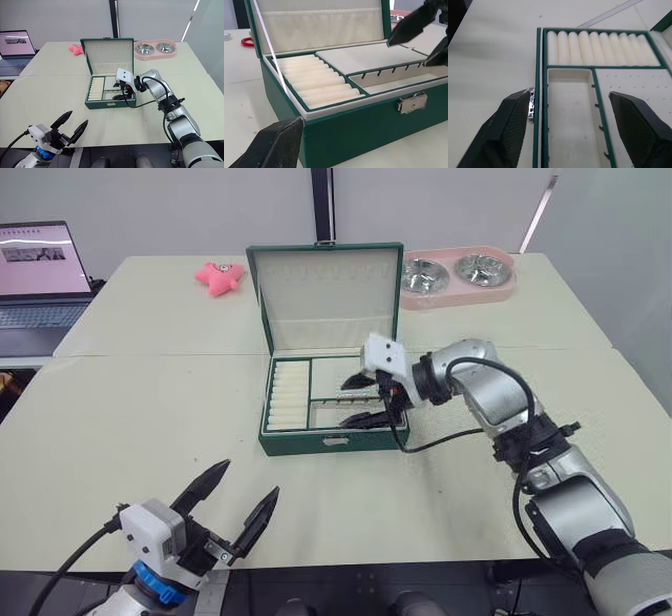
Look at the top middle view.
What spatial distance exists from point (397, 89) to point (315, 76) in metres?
0.10

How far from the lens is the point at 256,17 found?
31.8 centimetres

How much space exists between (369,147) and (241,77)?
0.28m

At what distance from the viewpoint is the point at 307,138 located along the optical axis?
179 mm

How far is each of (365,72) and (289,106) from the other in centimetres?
10.9

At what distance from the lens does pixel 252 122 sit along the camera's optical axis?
10.89 inches

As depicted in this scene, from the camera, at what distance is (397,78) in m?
0.29

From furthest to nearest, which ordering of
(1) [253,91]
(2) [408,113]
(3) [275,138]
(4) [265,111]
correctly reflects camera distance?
(1) [253,91] → (4) [265,111] → (2) [408,113] → (3) [275,138]

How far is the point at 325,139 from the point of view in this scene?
0.19m

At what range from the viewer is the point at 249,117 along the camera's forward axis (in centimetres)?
28.8

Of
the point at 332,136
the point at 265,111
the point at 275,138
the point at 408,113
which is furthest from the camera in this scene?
the point at 265,111

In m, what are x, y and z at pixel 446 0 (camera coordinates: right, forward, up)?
(0.119, 0.233, 0.091)

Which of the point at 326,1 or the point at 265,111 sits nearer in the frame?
the point at 265,111

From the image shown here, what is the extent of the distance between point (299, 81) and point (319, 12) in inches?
6.61

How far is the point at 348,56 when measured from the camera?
1.055 feet

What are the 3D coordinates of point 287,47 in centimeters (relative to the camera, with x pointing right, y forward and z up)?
(-7.2, 34.9, 5.5)

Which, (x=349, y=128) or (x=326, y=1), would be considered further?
(x=326, y=1)

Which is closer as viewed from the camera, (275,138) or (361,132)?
(275,138)

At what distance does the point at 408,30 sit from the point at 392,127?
12.0 centimetres

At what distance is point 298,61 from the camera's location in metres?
0.30

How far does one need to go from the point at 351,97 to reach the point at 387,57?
0.424 ft

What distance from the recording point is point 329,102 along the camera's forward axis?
204mm

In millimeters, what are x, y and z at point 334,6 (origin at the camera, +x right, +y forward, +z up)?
(0, 377, 127)
